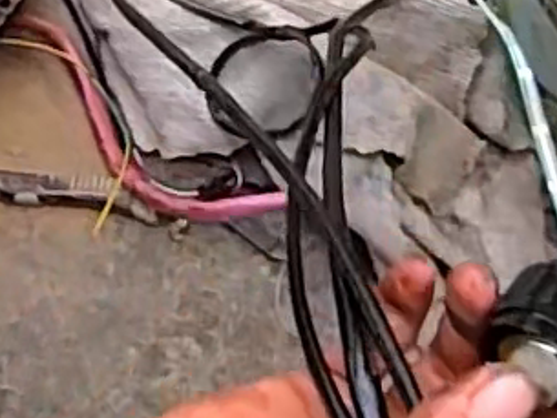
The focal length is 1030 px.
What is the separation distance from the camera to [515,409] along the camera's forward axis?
0.22 metres

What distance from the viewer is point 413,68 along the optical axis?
520 millimetres

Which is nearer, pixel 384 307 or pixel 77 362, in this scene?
pixel 384 307

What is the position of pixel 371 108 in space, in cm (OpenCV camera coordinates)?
(4.5, -4.8, 49.2)

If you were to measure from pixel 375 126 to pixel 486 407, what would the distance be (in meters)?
0.28

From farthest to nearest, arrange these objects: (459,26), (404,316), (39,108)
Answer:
1. (39,108)
2. (459,26)
3. (404,316)

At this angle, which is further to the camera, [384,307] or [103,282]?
[103,282]

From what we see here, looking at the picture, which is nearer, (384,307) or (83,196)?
(384,307)

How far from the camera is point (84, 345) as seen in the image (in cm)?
53.2

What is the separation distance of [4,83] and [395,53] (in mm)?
213

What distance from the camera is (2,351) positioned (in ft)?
1.75

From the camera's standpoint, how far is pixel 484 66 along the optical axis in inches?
20.01

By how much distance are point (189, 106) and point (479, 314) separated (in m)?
0.31

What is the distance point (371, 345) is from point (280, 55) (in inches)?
10.55

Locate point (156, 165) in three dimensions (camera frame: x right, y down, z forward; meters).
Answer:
(-0.064, -0.023, 0.545)

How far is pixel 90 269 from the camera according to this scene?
1.776 ft

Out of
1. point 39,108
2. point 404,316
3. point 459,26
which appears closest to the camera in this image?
point 404,316

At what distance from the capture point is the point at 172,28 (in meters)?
0.52

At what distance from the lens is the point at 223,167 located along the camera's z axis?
1.783 ft

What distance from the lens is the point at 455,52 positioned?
20.06 inches

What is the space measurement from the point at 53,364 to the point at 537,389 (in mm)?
350

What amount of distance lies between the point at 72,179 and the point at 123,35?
7.9cm

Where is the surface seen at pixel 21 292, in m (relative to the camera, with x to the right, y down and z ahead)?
(-0.131, 0.043, 0.539)
